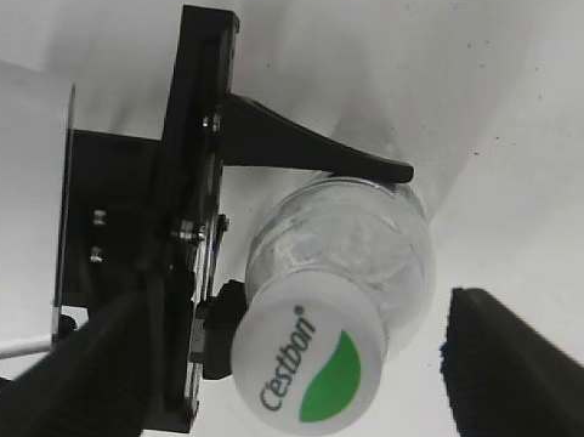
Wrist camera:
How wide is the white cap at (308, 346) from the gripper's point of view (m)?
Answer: 0.030 meters.
